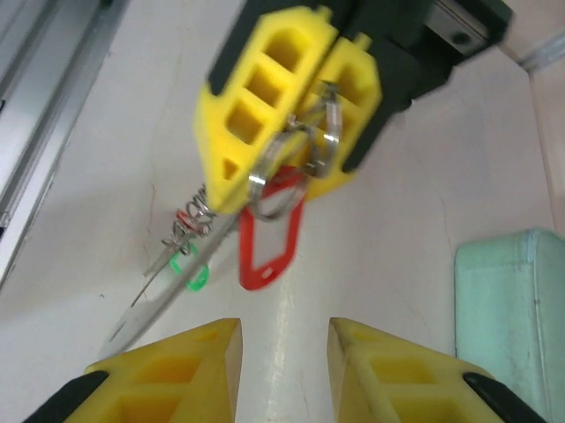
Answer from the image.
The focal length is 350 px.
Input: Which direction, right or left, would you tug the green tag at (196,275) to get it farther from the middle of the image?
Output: left
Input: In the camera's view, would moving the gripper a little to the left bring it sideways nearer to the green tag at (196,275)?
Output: yes
